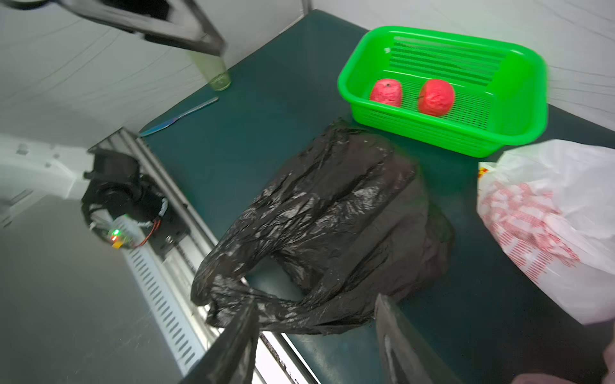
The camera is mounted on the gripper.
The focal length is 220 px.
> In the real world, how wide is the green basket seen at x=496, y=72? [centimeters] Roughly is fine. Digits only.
24
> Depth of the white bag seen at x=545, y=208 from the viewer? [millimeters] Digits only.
312
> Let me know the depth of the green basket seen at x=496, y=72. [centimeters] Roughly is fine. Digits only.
49
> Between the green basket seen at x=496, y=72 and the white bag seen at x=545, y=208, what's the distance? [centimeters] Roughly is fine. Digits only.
33
